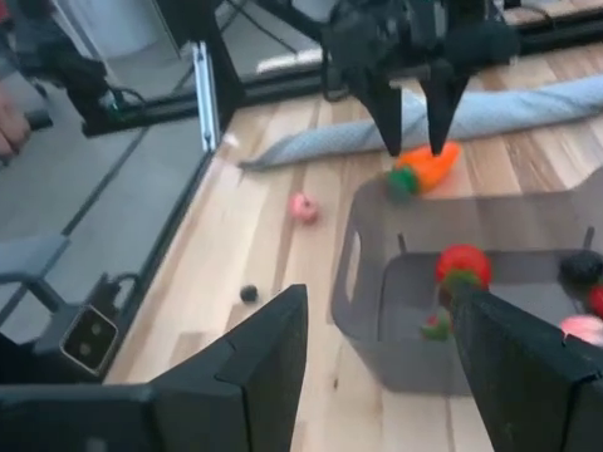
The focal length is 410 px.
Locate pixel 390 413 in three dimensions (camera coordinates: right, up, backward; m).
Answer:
(0.057, -0.121, -0.257)

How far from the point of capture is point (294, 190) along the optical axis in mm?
460

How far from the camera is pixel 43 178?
274.9 cm

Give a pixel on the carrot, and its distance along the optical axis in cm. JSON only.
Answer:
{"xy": [426, 168], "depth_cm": 38.1}

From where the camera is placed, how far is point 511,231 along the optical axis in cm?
31.2

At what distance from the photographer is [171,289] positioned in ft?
1.320

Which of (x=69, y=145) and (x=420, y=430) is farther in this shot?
(x=69, y=145)

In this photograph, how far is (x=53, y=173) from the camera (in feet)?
9.089

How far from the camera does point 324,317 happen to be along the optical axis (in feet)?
1.075

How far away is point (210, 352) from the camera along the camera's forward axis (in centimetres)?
6.9

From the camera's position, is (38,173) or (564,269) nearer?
(564,269)

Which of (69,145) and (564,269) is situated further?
(69,145)

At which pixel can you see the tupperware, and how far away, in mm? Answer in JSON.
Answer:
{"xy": [505, 271], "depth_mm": 303}

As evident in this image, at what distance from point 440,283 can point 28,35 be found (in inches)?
26.06

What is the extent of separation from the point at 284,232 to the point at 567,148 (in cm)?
29.4

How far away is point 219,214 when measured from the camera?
469 mm

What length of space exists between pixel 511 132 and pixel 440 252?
18.8 cm

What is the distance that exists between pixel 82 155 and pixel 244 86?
2602 mm

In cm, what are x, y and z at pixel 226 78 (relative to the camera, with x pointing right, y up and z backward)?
(-10.9, 21.9, -62.0)
